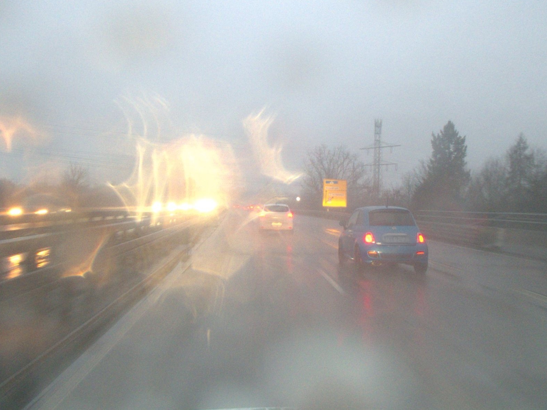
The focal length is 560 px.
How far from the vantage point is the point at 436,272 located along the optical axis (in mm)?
11607

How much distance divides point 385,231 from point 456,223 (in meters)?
1.49

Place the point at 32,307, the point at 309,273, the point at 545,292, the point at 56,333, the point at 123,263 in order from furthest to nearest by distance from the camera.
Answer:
the point at 309,273, the point at 123,263, the point at 545,292, the point at 32,307, the point at 56,333

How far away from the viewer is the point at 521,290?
1023 cm

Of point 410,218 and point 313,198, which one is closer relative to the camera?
point 410,218

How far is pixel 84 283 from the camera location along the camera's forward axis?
9301mm

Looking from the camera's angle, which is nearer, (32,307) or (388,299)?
(32,307)

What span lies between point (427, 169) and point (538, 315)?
4474 millimetres

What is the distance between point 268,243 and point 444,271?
14911mm

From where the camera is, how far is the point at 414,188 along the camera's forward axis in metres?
11.7

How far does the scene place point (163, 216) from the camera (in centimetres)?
5194

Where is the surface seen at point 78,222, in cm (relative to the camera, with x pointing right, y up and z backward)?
(-466, -39, -1325)

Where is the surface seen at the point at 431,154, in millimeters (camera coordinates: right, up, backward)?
(3319, 1009, -11770)

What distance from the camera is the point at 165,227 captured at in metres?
19.2

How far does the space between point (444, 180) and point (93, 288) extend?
7.24 m

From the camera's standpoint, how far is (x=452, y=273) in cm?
1162

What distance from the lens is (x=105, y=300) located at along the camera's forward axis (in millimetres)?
8081

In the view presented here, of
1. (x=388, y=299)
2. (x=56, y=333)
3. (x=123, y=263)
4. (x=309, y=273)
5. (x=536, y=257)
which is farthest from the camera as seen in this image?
(x=309, y=273)

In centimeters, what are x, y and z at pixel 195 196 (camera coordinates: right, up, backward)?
(-484, 53, -3465)

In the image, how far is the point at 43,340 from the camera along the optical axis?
5.75 metres

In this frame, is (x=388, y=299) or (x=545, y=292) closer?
(x=545, y=292)

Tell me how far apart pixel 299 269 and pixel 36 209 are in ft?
146

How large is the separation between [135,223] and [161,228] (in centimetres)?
385
